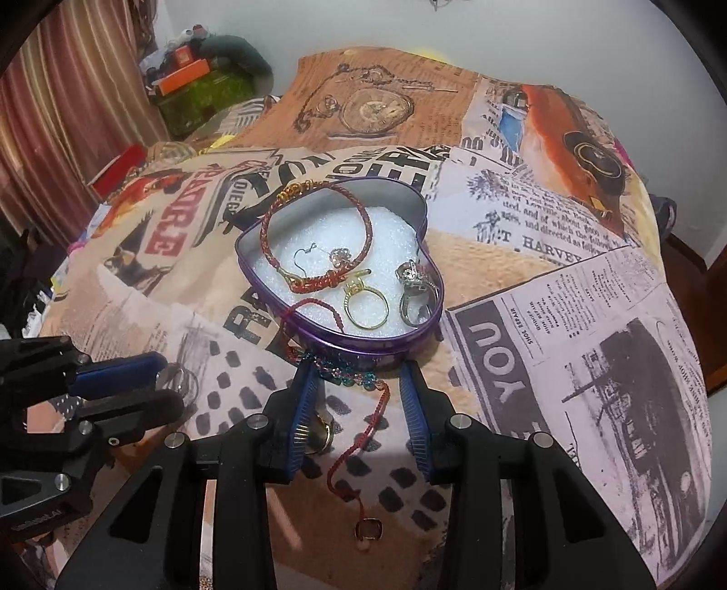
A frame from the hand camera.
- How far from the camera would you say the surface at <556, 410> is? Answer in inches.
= 3.8
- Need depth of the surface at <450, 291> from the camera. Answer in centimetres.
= 14.4
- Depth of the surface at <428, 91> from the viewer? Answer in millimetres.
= 395
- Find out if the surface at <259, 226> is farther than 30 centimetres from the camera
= no
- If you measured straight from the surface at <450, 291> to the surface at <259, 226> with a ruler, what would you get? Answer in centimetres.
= 10.5
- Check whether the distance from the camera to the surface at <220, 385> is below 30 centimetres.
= yes
